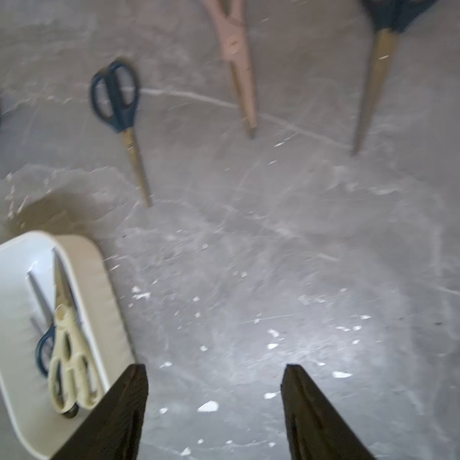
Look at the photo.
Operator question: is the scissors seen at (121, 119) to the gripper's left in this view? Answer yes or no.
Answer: Yes
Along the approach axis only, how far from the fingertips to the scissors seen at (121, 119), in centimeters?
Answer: 26.6 cm
